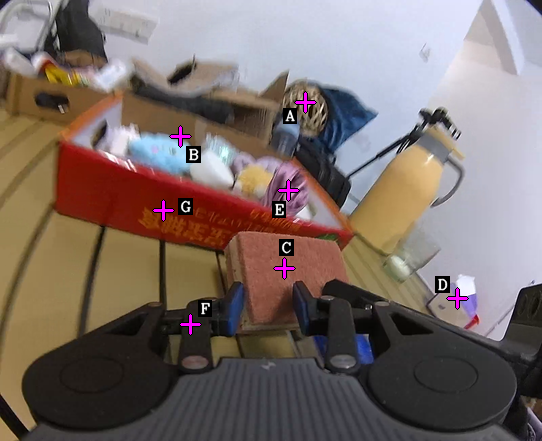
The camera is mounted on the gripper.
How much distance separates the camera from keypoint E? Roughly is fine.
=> Around 0.28 m.
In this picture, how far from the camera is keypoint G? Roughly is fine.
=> Around 0.20 m.
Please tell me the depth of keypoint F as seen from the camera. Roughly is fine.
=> Around 0.08 m.
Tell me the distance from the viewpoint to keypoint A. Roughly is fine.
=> Around 0.85 m.
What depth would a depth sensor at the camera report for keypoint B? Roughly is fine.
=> Around 0.37 m.
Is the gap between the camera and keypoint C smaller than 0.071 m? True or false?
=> False.
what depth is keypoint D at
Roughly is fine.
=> Around 0.38 m.
